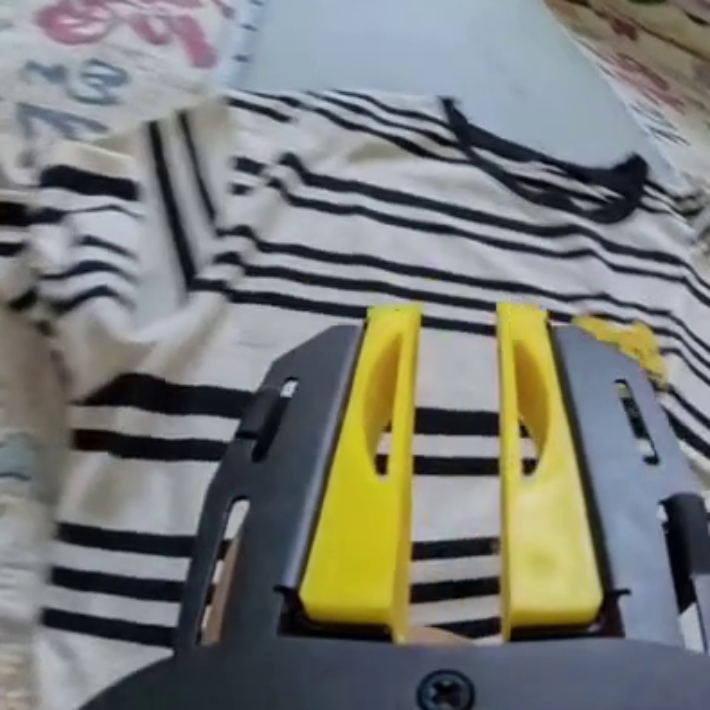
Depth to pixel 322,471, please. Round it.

About 0.08 metres.

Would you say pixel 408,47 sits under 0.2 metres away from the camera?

No.

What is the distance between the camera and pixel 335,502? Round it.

About 0.08 metres.

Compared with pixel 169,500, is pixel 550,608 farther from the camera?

No.

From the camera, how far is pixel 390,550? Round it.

About 0.07 metres.

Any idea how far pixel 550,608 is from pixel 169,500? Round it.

About 0.16 metres.

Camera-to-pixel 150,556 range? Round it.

About 0.18 metres.

